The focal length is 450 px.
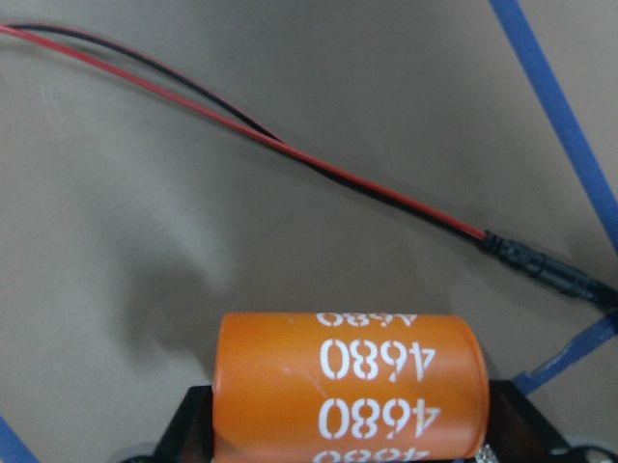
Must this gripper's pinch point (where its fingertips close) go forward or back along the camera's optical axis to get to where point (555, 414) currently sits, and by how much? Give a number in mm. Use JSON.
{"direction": "forward", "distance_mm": 29}

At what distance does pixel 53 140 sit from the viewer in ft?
0.505

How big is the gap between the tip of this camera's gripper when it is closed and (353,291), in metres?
0.037

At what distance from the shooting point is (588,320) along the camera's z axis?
0.185 m

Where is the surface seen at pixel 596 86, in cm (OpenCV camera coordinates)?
(11.2, -5.8, 17.5)

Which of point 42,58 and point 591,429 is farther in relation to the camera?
point 591,429

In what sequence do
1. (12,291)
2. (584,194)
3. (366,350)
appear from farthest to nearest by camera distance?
(584,194) → (12,291) → (366,350)

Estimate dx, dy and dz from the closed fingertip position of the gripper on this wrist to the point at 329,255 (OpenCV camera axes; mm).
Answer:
(-6, -49, 10)

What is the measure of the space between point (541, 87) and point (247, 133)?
0.114m

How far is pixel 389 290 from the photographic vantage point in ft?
0.572

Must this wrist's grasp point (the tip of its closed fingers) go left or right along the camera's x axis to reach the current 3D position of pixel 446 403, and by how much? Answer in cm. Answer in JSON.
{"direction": "right", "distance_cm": 2.7}

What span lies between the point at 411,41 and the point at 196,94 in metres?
0.081

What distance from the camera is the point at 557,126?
0.175 meters

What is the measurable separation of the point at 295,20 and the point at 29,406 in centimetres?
17.0

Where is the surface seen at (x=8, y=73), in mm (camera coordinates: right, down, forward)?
(-102, -54, 150)

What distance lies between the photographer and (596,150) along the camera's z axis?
0.583 feet

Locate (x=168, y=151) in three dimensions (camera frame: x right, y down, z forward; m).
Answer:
(-0.051, -0.029, 0.159)

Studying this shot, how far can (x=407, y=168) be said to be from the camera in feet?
0.557

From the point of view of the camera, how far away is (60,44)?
0.492 feet

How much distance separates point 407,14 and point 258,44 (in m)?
0.056

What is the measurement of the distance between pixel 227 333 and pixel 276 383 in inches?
0.82

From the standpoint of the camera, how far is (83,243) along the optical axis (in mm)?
159

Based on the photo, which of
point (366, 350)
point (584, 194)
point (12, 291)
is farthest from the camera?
point (584, 194)

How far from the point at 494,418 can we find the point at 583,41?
5.68 inches

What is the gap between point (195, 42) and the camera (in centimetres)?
15.6
